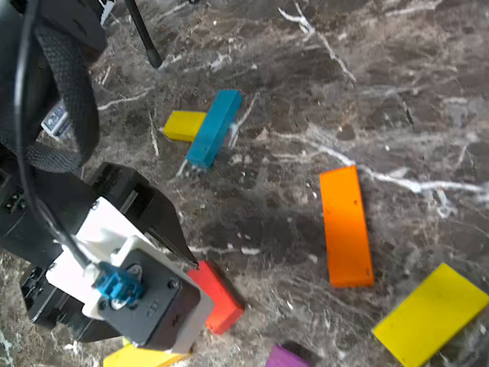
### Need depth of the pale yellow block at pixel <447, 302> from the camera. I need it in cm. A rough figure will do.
About 19 cm

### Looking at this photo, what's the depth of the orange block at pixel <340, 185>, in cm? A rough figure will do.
About 26 cm

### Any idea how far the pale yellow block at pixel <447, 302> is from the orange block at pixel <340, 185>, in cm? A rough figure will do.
About 11 cm

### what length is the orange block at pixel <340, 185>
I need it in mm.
About 90 mm

